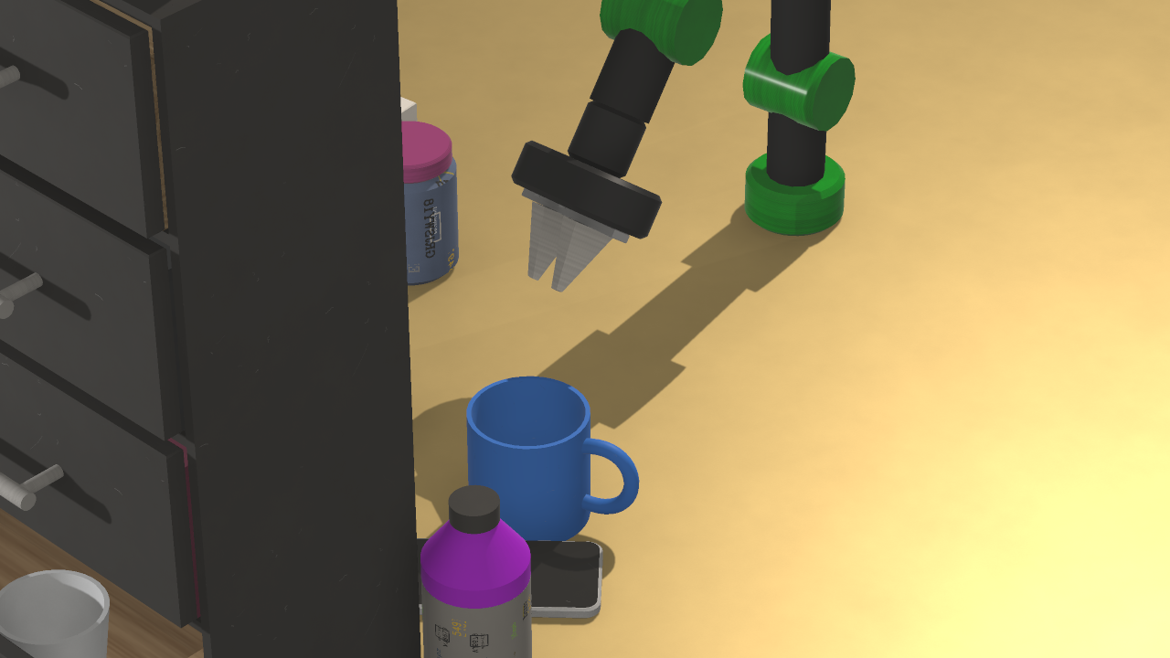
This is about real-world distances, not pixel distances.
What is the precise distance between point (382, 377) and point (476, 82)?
30.04 inches

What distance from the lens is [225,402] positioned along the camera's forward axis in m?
1.845

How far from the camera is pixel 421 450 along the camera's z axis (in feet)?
7.472

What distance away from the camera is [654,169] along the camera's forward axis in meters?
2.564

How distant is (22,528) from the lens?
2179 mm

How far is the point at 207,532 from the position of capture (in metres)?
1.877

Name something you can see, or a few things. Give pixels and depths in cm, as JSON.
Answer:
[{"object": "mug", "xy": [541, 457], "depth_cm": 215.2}]

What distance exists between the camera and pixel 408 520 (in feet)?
6.592

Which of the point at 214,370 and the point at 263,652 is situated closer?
the point at 214,370

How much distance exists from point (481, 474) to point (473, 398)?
50 millimetres

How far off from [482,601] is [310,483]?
146mm

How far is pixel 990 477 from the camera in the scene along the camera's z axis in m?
2.252

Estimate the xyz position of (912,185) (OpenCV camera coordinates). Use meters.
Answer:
(0.241, -0.105, 2.545)

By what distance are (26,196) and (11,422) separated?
0.562 feet

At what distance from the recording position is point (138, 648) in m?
2.095

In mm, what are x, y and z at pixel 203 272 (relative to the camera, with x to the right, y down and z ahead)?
(-198, -29, 1791)

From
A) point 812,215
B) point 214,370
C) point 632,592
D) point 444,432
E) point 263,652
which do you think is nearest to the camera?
point 214,370

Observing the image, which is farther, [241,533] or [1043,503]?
[1043,503]
